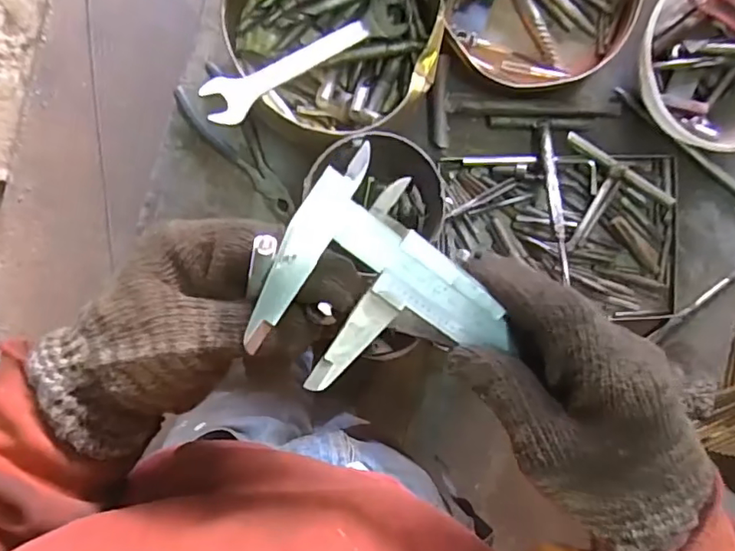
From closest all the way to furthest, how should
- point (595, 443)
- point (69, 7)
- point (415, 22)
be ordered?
point (595, 443) < point (415, 22) < point (69, 7)

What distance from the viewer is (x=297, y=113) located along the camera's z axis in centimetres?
53.2

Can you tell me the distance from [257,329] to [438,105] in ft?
1.209

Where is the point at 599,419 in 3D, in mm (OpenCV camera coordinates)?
(102, 64, 239)

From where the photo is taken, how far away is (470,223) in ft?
1.855

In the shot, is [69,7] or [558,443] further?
[69,7]

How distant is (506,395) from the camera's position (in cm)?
26.6

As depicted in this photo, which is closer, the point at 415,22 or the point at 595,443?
the point at 595,443

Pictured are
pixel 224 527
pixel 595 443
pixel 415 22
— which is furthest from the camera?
pixel 415 22

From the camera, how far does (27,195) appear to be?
3.940 feet

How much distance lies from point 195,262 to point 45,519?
0.454 feet

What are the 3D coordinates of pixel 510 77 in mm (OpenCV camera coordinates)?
(142, -193, 564)

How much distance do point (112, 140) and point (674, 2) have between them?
108.2cm

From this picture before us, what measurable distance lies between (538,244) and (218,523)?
40.7cm

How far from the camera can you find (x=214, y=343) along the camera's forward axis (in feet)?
0.856

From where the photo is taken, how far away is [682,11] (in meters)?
0.520

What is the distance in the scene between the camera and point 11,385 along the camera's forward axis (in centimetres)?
26.0

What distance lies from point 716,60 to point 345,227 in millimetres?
468

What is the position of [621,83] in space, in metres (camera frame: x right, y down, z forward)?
(0.253, -0.190, 0.570)

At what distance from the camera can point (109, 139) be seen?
121.5 cm

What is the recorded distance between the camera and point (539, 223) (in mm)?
561

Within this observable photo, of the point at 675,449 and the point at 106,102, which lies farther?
the point at 106,102

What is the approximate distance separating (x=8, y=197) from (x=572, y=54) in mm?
1150
